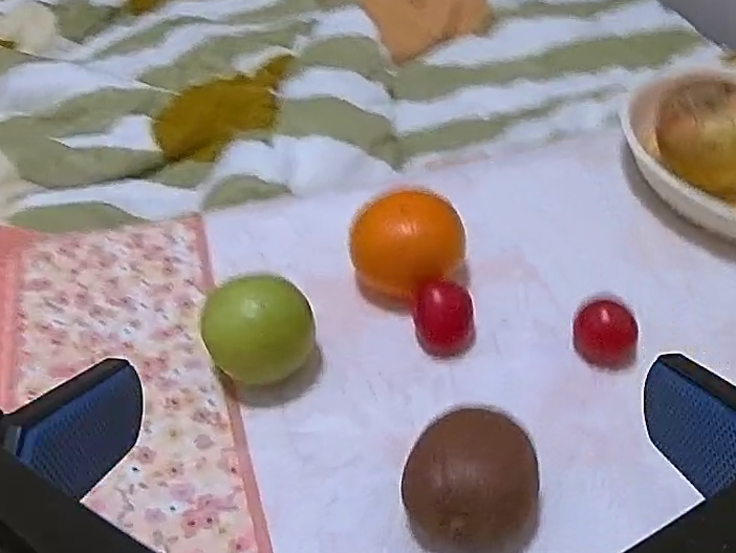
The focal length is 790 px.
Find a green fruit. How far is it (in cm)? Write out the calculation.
Pixel: (258, 330)
Opposite edges: (202, 340), (315, 322)
Size in the image = sqrt((315 - 202)**2 + (340 - 322)**2) = 114 px
Real size ~ 5.1 cm
Depth = focal length * real size / size in the image = 790 * 5.1 / 114 = 35.3 cm
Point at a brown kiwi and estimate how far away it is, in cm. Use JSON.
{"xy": [470, 485], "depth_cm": 27.1}
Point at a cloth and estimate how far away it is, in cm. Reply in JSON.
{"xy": [604, 401], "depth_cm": 34.5}
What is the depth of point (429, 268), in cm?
38.1
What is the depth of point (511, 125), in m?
0.862
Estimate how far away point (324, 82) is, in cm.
85.9
